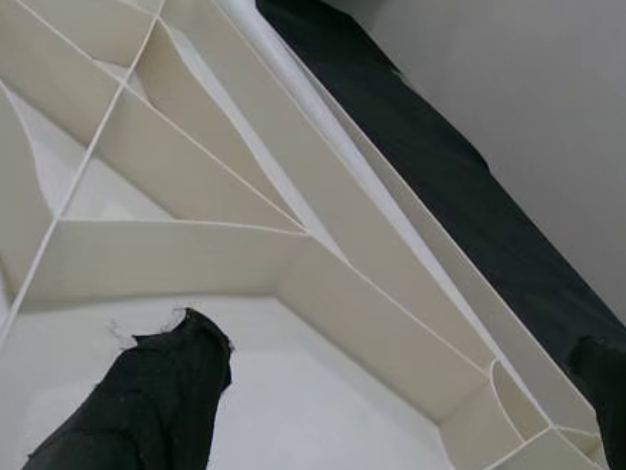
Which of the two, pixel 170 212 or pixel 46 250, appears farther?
pixel 170 212

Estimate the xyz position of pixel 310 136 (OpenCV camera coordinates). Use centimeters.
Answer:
(0.0, -5.2, 31.6)

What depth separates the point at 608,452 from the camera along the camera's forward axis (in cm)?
8.9

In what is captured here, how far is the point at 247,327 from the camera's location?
0.718 ft

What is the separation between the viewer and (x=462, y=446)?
0.779ft

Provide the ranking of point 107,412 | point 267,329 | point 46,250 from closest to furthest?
1. point 107,412
2. point 46,250
3. point 267,329

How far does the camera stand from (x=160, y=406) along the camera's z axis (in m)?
0.075

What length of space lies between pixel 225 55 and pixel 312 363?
20.0 cm

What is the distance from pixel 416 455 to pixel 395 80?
0.582 meters

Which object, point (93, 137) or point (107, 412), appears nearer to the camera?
point (107, 412)

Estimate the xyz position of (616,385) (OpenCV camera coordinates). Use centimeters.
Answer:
(4.8, 2.4, 8.6)

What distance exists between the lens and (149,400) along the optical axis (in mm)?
74

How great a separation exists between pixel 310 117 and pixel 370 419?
16.7cm

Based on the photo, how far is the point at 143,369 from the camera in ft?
0.260

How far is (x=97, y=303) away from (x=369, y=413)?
4.47 inches

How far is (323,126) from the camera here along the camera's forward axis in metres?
0.319

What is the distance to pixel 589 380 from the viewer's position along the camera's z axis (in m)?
0.095

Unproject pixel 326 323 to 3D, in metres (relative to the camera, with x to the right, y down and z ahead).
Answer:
(0.007, 0.039, 0.252)

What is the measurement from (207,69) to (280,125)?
6.1 centimetres

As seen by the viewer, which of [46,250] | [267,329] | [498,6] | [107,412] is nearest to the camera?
[107,412]

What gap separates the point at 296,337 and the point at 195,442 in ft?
0.519

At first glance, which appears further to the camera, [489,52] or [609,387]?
[489,52]

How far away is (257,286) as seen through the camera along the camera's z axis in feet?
0.753
